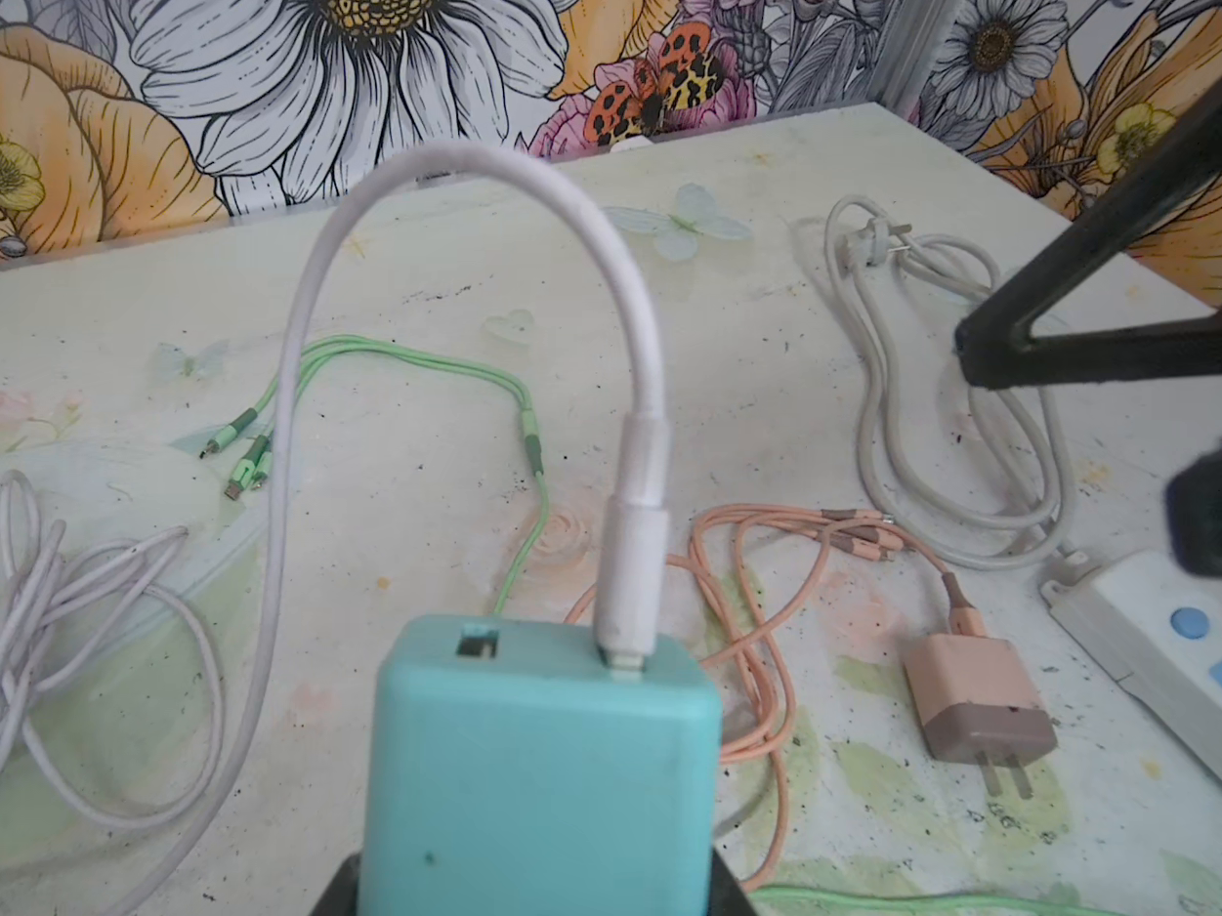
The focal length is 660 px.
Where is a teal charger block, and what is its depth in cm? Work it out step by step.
Location: (541, 763)
Edges: (367, 829), (710, 860)
Apparent size = sqrt((710 - 367)**2 + (860 - 829)**2) = 344 px
Real size ~ 3.8 cm
Distance from the camera = focal length * real size / apparent size = 660 * 3.8 / 344 = 7.3 cm
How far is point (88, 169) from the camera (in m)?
0.446
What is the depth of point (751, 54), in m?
0.636
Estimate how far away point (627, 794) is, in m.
0.072
